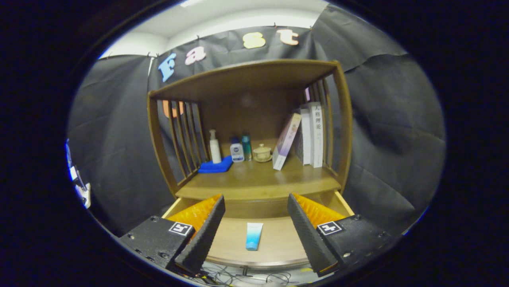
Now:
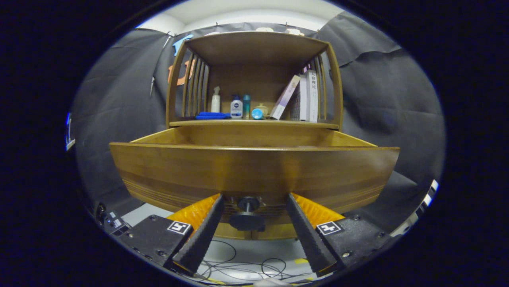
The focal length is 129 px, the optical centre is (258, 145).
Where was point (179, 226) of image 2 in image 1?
on the gripper
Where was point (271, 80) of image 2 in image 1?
[269, 112]
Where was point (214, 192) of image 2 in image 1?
out of view
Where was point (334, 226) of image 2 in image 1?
on the gripper
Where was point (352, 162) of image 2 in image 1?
out of view
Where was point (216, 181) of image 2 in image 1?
out of view
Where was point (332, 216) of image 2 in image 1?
on the gripper
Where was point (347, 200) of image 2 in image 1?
out of view
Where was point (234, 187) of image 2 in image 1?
out of view
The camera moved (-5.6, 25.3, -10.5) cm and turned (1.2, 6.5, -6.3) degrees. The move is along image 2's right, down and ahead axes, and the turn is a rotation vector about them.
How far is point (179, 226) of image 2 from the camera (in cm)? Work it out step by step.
Same point in image 1: it moves with the camera, so can't triangulate
Depth ≈ 5.8 cm
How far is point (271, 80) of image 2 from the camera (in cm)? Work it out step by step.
Same point in image 1: (269, 112)
Lens distortion: too large to triangulate
Depth ≈ 60.4 cm
